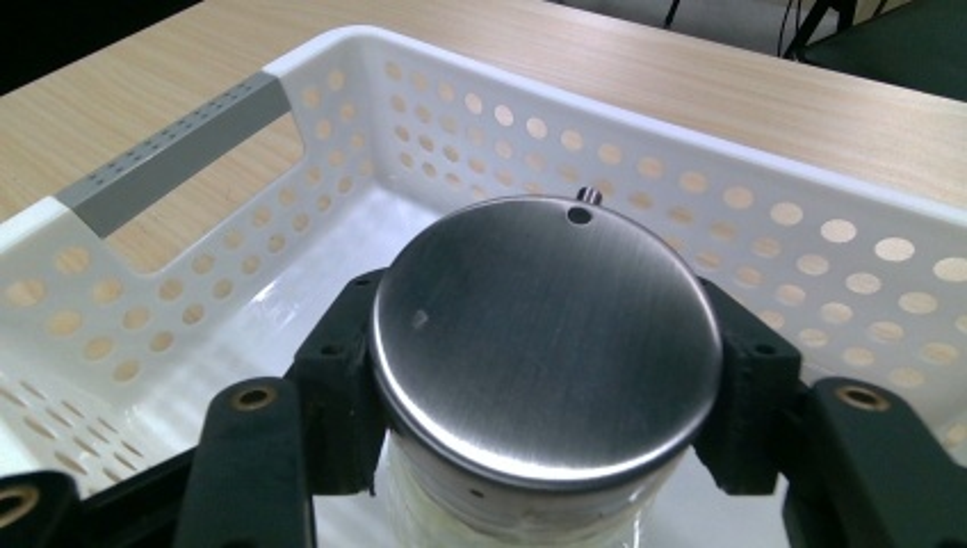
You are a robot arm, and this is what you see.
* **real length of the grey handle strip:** 8 centimetres
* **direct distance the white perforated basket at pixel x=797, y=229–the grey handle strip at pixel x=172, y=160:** 20 centimetres
